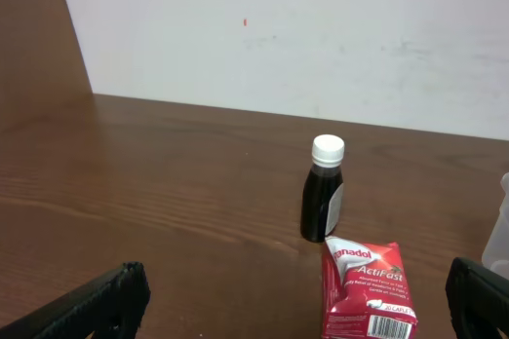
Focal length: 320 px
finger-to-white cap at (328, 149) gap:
20 centimetres
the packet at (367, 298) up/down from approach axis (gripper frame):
Down by 12 centimetres
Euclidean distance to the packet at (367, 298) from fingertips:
17 centimetres
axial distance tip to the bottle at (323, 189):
20 centimetres
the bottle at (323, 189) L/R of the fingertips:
Right
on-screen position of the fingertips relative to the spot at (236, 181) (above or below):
Below
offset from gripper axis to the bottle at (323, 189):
Right by 3 centimetres and down by 9 centimetres
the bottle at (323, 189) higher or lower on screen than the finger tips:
Higher
